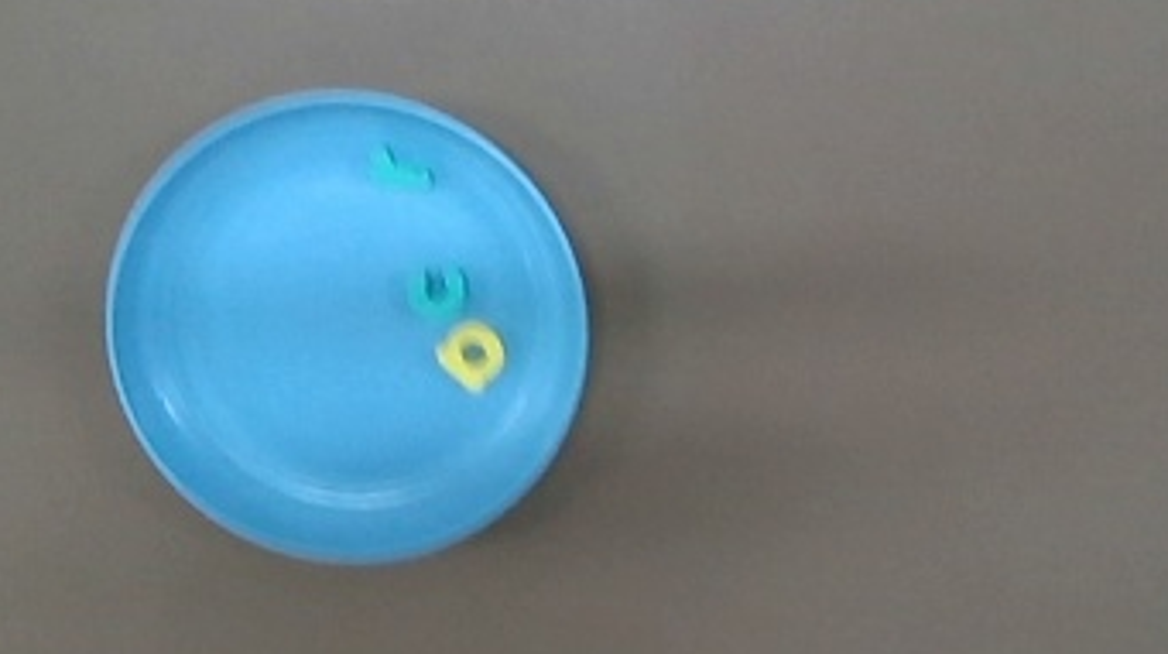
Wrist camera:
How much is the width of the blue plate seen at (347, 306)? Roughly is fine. 20 cm
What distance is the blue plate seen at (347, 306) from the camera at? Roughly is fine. 56 cm
